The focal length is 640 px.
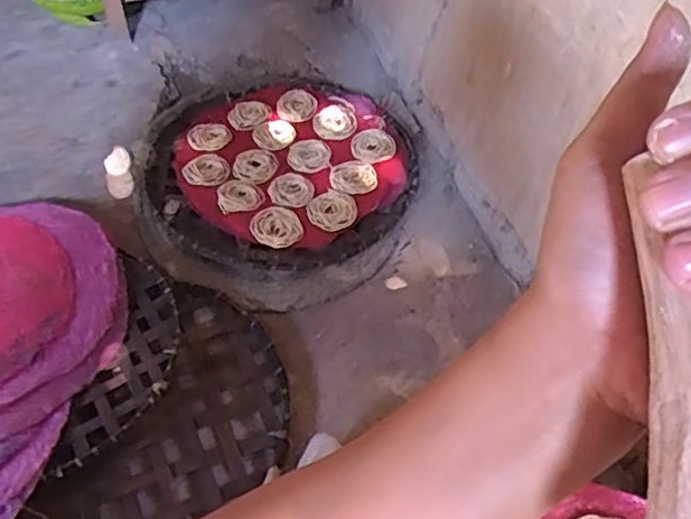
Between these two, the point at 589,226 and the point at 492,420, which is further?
the point at 492,420

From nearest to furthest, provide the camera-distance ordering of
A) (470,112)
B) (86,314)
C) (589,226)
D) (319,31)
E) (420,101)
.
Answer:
(589,226)
(86,314)
(470,112)
(420,101)
(319,31)

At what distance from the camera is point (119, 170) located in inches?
37.76

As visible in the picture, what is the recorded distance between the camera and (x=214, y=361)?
751 millimetres

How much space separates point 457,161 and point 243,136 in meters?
0.342

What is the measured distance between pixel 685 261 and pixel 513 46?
26.80 inches

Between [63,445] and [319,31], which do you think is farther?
[319,31]

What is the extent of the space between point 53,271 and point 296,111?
47.5 cm

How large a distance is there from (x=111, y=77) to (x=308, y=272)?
0.537 m

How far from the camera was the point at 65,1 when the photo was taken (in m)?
1.081

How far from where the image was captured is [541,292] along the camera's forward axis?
0.218 metres

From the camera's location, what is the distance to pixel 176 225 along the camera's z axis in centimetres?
89.4

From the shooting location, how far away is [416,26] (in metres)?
1.044

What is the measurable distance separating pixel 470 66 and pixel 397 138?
177 millimetres

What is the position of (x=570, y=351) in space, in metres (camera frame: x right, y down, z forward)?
(0.072, 0.030, 0.211)

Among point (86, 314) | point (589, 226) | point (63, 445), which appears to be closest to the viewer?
point (589, 226)

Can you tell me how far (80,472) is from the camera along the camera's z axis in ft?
2.097

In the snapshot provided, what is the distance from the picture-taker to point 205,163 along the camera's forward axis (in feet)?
3.158

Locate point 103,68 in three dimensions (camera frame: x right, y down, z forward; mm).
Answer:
(-422, -333, 1107)

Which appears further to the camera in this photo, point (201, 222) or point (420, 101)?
point (420, 101)

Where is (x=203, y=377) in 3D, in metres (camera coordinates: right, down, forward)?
(-0.163, 0.135, 0.733)

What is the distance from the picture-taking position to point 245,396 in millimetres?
737

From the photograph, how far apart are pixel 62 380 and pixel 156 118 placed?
49.8 cm
